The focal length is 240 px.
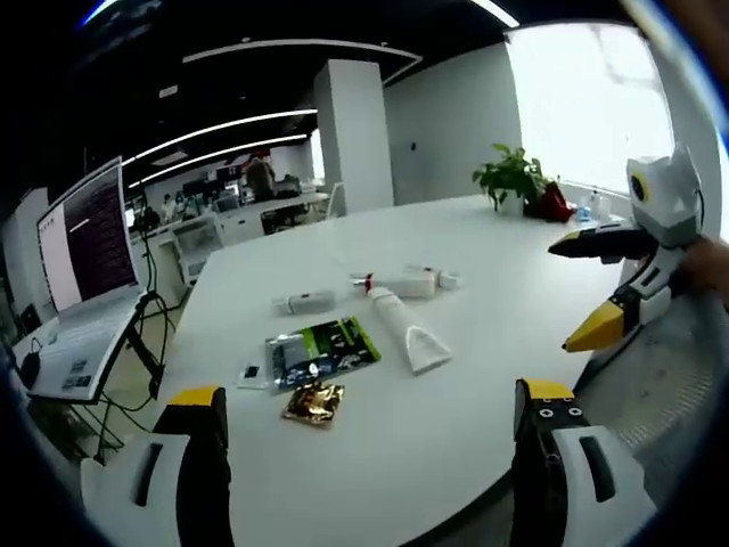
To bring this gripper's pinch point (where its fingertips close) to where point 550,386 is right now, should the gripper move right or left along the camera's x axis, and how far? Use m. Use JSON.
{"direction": "right", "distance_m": 0.081}

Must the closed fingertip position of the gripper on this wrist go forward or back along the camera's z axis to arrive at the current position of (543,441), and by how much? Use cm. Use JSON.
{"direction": "back", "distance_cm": 8.0}

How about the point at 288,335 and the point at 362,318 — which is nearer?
the point at 288,335

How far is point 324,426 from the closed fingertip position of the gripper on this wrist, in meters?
0.162

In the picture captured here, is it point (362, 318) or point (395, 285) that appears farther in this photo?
point (395, 285)

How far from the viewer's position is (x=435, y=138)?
2.819 meters

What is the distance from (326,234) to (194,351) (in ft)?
2.300

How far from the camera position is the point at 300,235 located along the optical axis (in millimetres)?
1008

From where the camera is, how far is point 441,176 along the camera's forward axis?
297.9 centimetres

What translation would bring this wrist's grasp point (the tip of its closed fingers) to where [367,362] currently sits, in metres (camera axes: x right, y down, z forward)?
(-0.001, 0.070, 0.188)

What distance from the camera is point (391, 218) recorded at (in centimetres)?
109.7

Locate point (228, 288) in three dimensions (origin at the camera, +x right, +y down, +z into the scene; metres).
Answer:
(-0.386, 0.040, 0.578)

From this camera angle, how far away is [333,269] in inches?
24.29

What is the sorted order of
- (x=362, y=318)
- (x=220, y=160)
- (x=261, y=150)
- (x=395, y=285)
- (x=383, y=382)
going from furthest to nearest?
(x=261, y=150)
(x=220, y=160)
(x=395, y=285)
(x=362, y=318)
(x=383, y=382)

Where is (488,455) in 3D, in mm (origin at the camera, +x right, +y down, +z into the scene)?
(115, 176, 165)

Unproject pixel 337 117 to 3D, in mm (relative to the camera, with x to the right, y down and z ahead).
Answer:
(-388, -1880, 2462)

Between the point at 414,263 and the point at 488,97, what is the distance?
2.689 meters

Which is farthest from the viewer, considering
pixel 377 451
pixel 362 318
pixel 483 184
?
pixel 483 184

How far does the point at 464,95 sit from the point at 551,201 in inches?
90.23

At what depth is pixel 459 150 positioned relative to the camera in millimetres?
2594

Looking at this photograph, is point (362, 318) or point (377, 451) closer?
point (377, 451)

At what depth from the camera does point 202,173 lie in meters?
4.341

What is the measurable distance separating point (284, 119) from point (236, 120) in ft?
4.590

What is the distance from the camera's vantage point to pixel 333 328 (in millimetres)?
387

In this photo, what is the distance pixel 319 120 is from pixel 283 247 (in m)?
2.825

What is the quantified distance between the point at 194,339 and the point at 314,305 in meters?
0.268

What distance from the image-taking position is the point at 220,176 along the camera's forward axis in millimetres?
4054
